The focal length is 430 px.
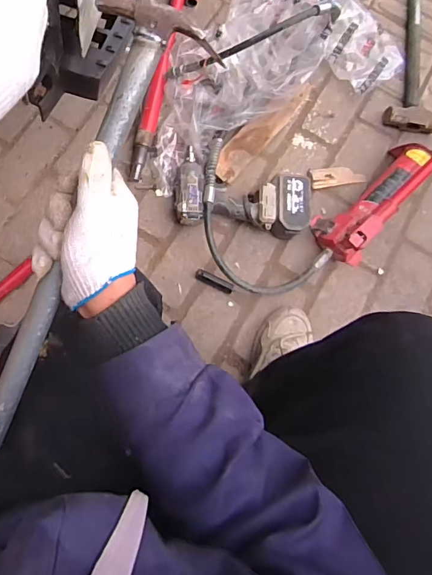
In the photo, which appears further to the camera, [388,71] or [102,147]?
[388,71]

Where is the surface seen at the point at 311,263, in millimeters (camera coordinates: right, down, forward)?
(183, -60, 928)

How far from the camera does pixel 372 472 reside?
0.410 m

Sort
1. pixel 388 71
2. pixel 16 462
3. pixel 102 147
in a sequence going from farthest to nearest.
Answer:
pixel 388 71
pixel 16 462
pixel 102 147

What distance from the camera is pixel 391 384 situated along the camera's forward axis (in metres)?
0.408

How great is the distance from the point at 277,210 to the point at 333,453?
526 millimetres

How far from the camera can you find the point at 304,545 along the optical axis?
1.219ft

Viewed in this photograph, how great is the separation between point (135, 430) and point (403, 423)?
21.3cm

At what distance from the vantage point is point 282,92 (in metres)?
0.849

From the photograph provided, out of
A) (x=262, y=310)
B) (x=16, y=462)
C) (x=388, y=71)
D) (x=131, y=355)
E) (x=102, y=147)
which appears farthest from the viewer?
(x=388, y=71)

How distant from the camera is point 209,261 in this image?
897mm

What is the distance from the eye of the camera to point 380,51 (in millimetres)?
1010

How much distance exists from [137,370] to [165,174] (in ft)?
1.940

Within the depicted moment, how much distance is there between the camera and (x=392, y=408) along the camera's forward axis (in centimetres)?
40.5

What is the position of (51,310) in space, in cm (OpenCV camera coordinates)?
(-15.6, 2.0, 40.2)

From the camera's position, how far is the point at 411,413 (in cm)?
39.8

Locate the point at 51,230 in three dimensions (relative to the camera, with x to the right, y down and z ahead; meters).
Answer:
(-0.147, -0.051, 0.367)

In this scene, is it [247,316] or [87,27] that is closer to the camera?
[87,27]

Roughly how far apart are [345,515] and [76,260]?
0.947 ft

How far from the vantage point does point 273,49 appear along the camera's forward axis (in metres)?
0.857

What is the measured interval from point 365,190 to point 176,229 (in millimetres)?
398

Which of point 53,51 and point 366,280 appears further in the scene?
point 366,280

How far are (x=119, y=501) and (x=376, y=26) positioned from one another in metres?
1.092
